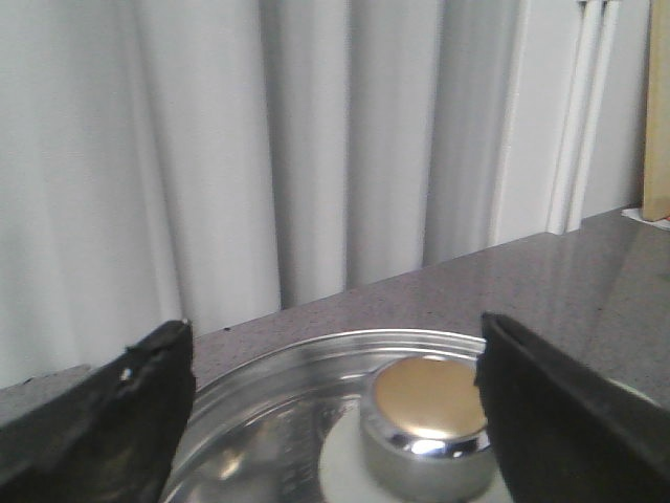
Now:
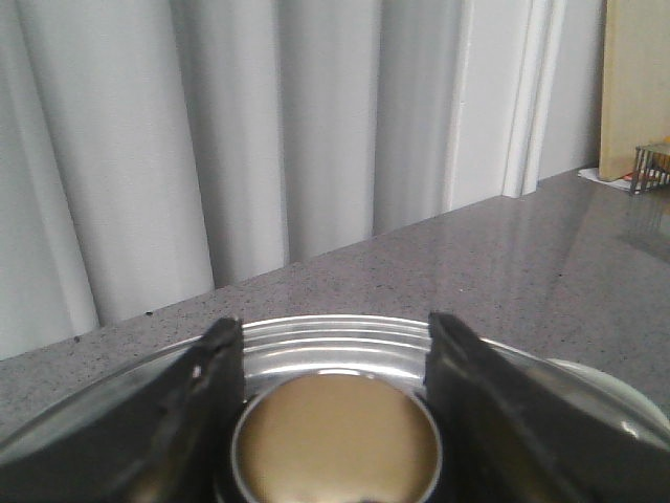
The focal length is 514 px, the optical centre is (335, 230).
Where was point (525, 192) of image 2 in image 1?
[568, 229]
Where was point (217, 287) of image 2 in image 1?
[284, 308]
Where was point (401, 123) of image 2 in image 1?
[450, 164]
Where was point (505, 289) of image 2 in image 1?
[547, 320]
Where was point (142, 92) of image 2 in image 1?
[234, 141]
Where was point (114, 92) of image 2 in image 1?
[212, 141]
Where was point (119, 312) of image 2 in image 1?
[202, 327]
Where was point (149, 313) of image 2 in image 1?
[227, 329]
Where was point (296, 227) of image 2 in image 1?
[353, 257]
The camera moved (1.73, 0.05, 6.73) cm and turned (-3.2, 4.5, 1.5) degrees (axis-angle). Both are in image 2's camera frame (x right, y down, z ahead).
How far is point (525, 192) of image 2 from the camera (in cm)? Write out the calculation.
Same point in image 1: (568, 229)
Lens distortion: small
With the camera's turn undone = (568, 229) rotated by (3.2, -4.5, -1.5) degrees = (521, 195)
Shift in x = 521 - 525 = -4 px, too small to triangulate
Depth by eye: about 81.5 cm
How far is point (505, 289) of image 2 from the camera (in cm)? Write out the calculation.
Same point in image 1: (547, 320)
Lens distortion: small
With the camera's turn undone = (547, 320) rotated by (3.2, -4.5, -1.5) degrees = (502, 284)
Shift in y = 284 - 289 = -5 px, too small to triangulate
Depth by eye: about 54.0 cm
